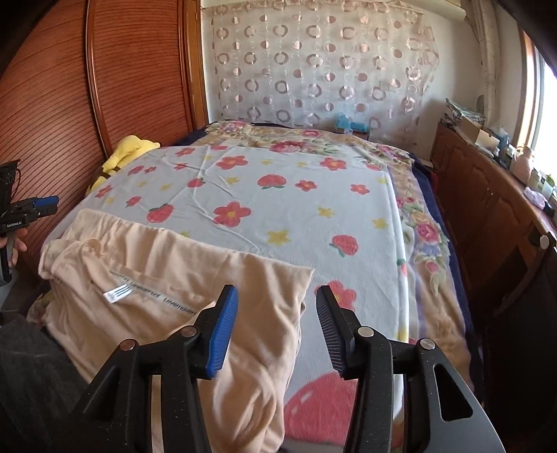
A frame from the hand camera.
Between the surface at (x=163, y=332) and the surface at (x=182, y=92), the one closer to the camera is the surface at (x=163, y=332).
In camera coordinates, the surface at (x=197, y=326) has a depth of 7.9 cm.
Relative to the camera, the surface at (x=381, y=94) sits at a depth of 143.5 cm.
